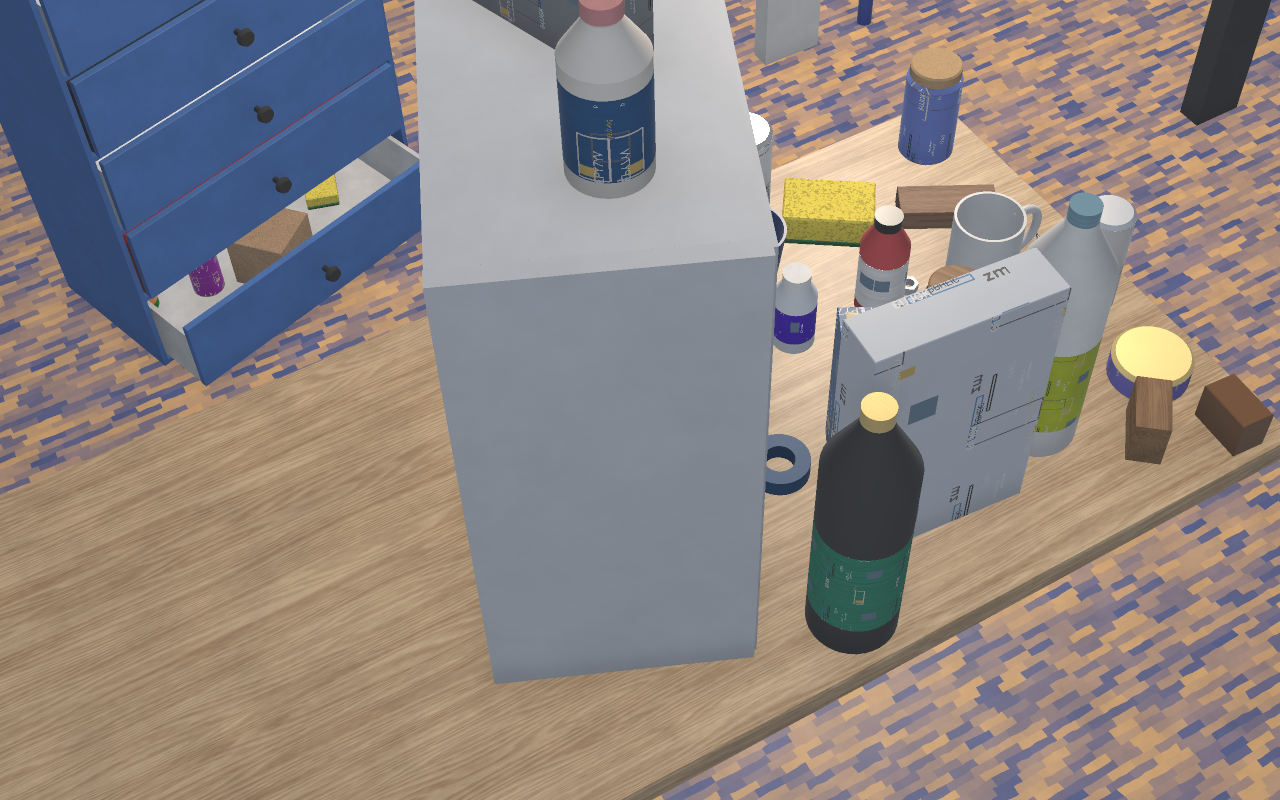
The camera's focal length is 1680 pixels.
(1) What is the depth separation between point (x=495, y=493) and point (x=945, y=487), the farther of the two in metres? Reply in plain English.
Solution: 0.27 meters, approximately.
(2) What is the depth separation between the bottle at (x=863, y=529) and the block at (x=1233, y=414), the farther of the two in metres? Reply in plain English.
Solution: 0.26 meters, approximately.
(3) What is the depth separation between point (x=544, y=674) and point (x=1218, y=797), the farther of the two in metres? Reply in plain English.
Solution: 0.69 meters, approximately.
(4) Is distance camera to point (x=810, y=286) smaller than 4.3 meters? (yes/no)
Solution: Yes
